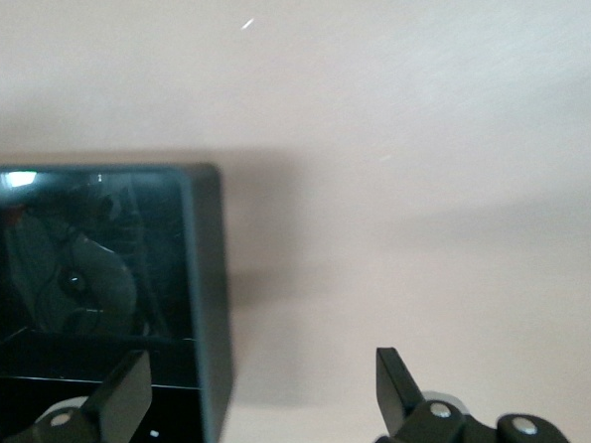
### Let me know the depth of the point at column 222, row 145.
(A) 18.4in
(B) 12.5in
(B) 12.5in

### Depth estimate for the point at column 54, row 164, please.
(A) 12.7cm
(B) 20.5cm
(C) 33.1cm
(C) 33.1cm

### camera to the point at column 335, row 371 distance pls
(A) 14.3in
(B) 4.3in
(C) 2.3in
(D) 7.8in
(A) 14.3in

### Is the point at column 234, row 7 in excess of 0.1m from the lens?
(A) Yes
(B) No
(A) Yes

